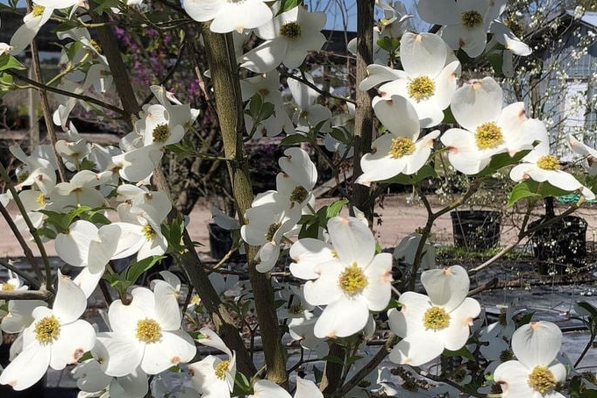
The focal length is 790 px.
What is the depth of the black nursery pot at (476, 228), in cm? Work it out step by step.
Endpoints: (452, 230), (500, 230)
True span ≈ 29.4 cm
Span in pixels = 500 - 452 = 48 px
Distance from the camera = focal length · true span / span in pixels = 790 · 29.4 / 48 = 483.9 cm
